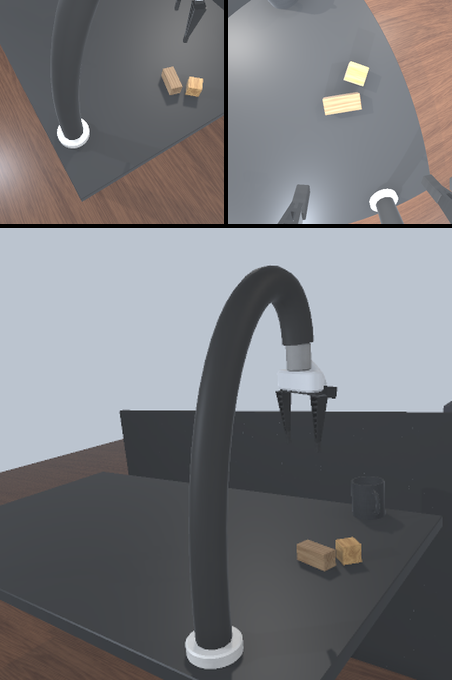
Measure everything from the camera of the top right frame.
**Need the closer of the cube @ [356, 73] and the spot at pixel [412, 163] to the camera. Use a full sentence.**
Between the cube @ [356, 73] and the spot at pixel [412, 163], the one more in the foreground is the cube @ [356, 73].

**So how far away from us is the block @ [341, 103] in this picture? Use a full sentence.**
The block @ [341, 103] is at a depth of 30.7 centimetres.

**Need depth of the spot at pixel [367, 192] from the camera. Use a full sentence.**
The spot at pixel [367, 192] is at a depth of 40.2 centimetres.

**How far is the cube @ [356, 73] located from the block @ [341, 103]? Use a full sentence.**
As the crow flies, the cube @ [356, 73] to the block @ [341, 103] is 6.7 centimetres.

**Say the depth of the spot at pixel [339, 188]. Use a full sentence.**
The camera sees the spot at pixel [339, 188] at a depth of 39.5 centimetres.

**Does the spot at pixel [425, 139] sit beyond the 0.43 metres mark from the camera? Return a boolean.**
True

